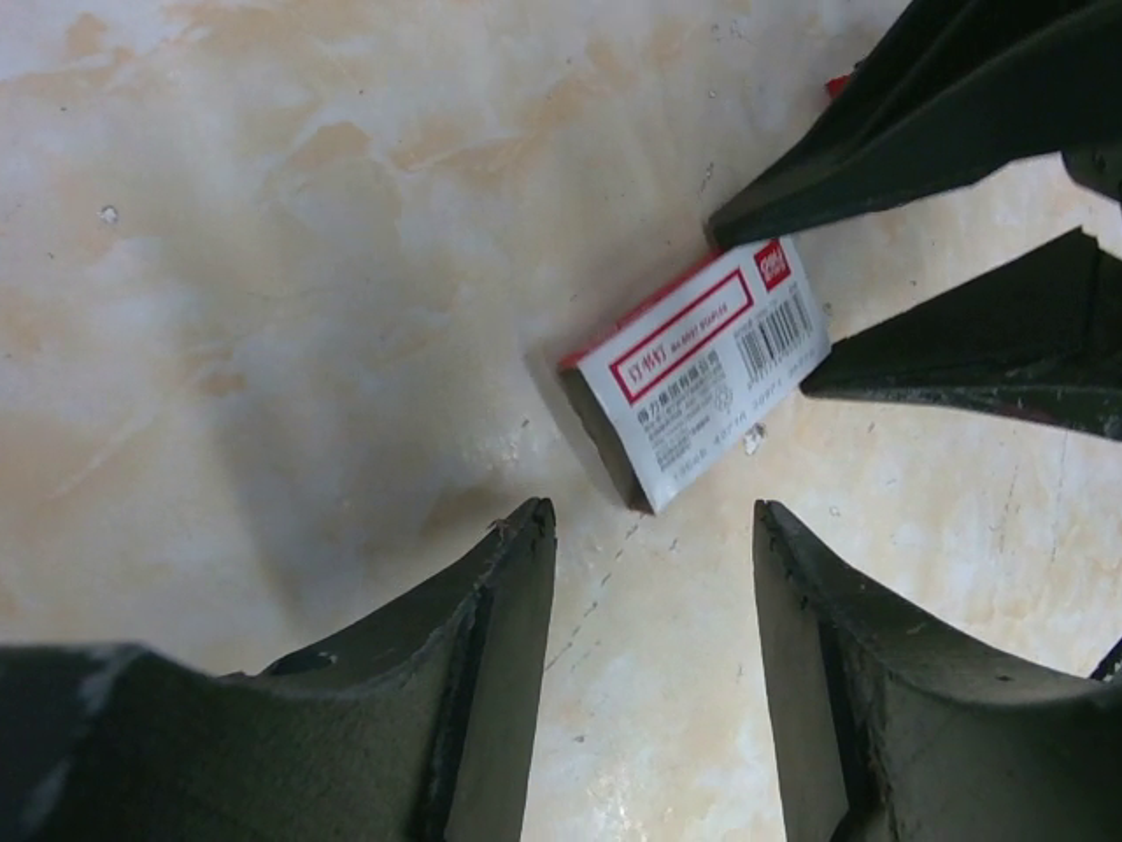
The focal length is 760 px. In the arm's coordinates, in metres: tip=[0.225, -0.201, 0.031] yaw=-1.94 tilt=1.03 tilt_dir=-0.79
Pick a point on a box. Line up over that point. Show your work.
Box: pixel (714, 349)
Where the gripper would land: (594, 510)
Gap right in the image ≈ 0.025 m
Gap up in the image ≈ 0.036 m
Image right, in the arm's axes = (cos(yaw), sin(yaw)) = (cos(-1.94), sin(-1.94)) = (-0.361, -0.933)
Image up, in the arm's axes = (-sin(yaw), cos(yaw)) = (0.933, -0.361)
Move = gap right × image right + gap up × image up = 0.025 × (-0.361, -0.933) + 0.036 × (0.933, -0.361) = (0.025, -0.036) m
New position = tip + move = (0.225, -0.201) + (0.025, -0.036) = (0.250, -0.237) m
Distance to move = √(0.025² + (-0.036)²) = 0.044 m
Lined up before moving (within 0.02 m)? 0.044 ≥ 0.02, so no
